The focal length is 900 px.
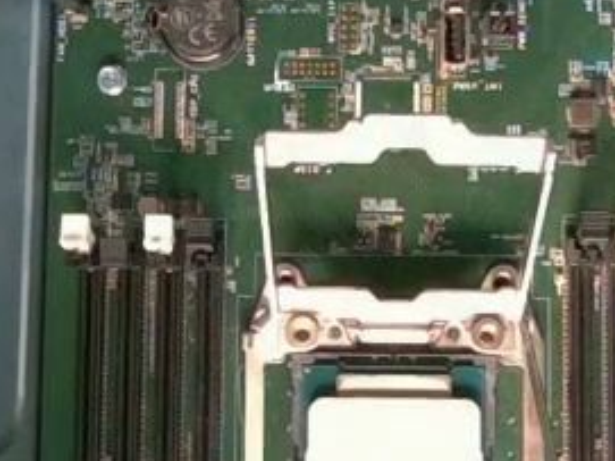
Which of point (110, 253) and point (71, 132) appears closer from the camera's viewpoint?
point (110, 253)

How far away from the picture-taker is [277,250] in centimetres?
23.4

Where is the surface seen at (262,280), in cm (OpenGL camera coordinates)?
(-1.1, -1.3, -23.4)

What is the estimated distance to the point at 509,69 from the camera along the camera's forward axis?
0.23 meters

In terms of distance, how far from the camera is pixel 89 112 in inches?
9.35

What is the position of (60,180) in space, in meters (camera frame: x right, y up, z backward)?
(-0.065, 0.013, -0.238)

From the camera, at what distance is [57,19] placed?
0.24m

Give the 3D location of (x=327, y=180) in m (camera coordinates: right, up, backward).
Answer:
(0.005, 0.013, -0.232)

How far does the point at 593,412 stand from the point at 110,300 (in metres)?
0.13

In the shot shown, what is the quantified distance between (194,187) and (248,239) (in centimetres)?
2.0

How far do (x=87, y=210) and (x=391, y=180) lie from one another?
8.0 cm

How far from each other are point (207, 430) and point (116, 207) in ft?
0.20

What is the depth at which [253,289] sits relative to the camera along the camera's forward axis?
234 mm

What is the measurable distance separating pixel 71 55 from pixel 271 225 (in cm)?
7.0

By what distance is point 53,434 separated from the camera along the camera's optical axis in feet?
0.78

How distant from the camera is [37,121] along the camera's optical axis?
23.3cm

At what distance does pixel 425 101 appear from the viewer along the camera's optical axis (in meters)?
0.23

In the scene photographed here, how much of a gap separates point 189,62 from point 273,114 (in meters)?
0.03

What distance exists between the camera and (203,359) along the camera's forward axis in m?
0.23
